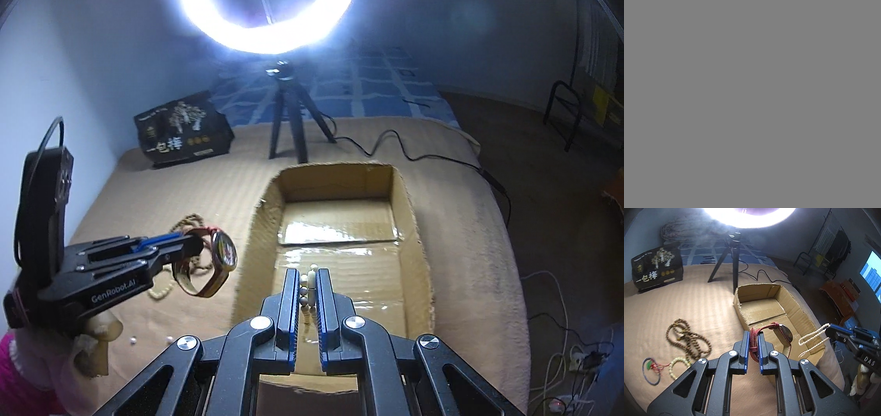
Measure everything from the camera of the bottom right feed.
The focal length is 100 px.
- Can you tell how far the tan blanket seen at (672, 310) is from the camera?
- 21.6cm
- Can you tell how far the spot at pixel (754, 258) is from the camera?
- 59.4cm
- Can you tell how far the wristwatch seen at (785, 335) is from the camera?
- 11.9cm
- Can you tell how far the open cardboard box seen at (803, 318) is from the camera?
- 26.5cm
- Can you tell how far the tripod seen at (735, 261) is from the camera?
- 26.9cm
- Can you tell how far the spot at pixel (671, 322) is from the camera?
- 19.5cm
- quick q: the spot at pixel (794, 311) farther from cam than the spot at pixel (699, 257)? (yes/no)
- no
- Which lies at a shorter distance from the camera: the spot at pixel (821, 308) or the spot at pixel (784, 305)?
- the spot at pixel (784, 305)
